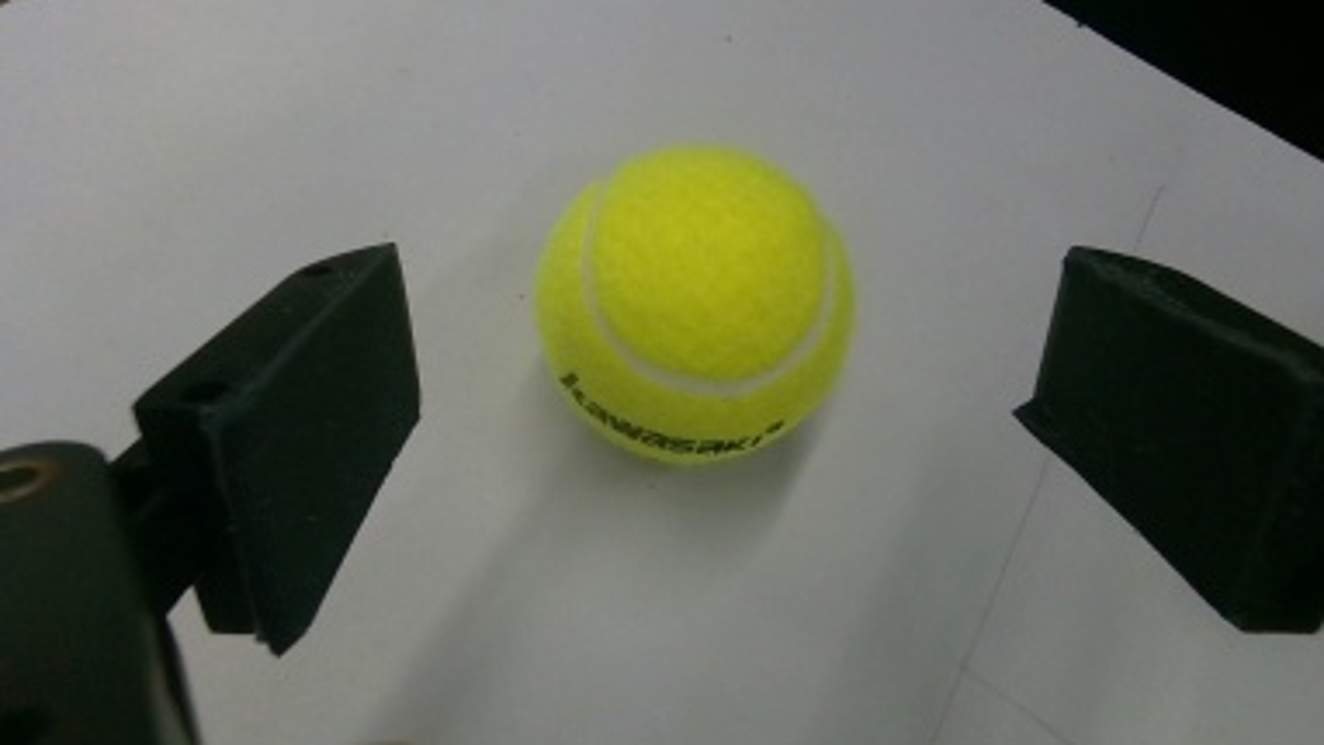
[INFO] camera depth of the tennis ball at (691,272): 13.2 cm
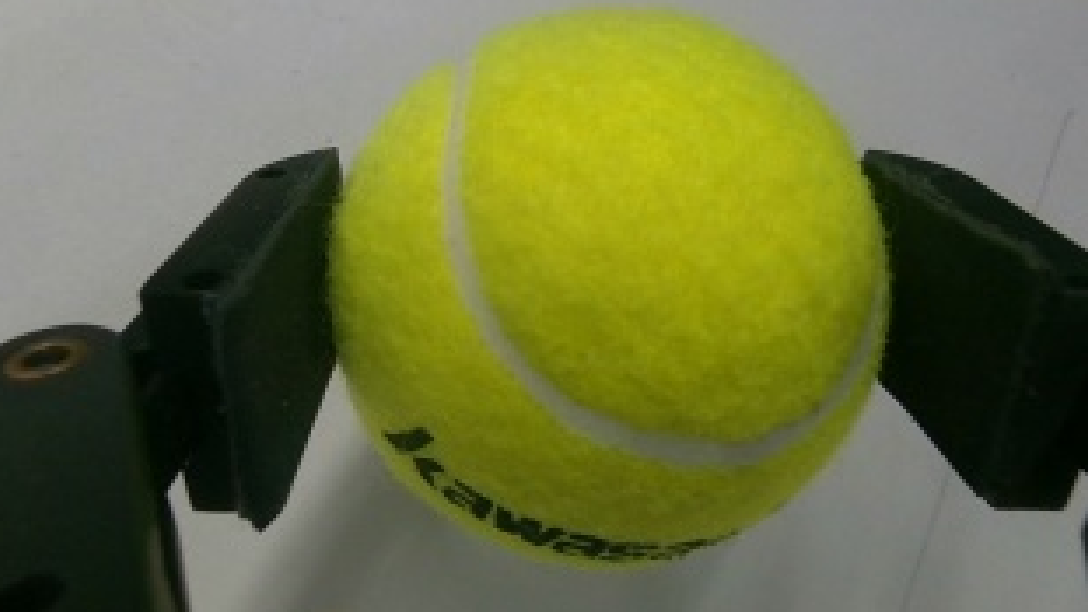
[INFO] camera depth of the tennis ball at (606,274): 6.8 cm
